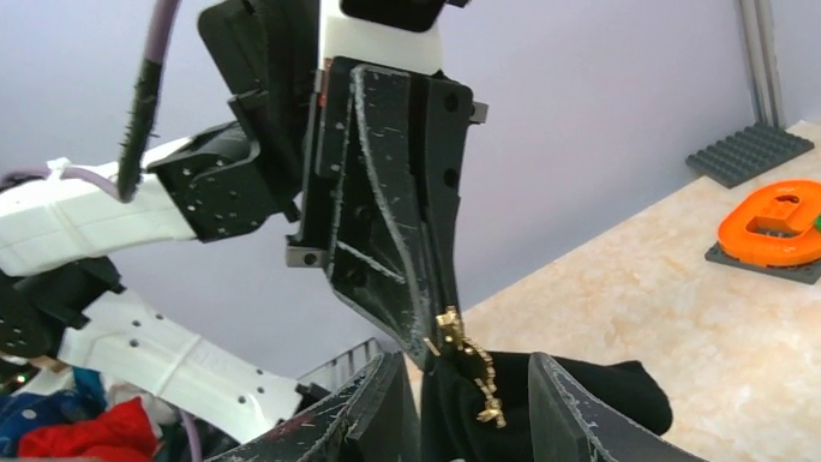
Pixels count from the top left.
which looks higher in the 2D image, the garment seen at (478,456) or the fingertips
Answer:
the fingertips
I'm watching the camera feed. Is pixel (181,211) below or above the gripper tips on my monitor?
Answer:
above
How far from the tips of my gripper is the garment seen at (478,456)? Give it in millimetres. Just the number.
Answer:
43
